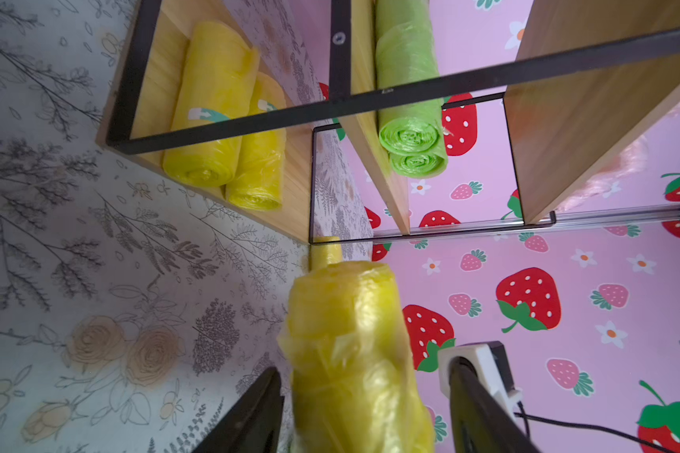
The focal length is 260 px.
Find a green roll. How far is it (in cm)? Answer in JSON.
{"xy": [412, 141], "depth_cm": 20.8}
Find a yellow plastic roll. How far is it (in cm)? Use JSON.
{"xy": [359, 409], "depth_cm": 8.3}
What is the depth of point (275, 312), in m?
0.339
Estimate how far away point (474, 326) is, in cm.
74.8
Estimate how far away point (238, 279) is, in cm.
28.3
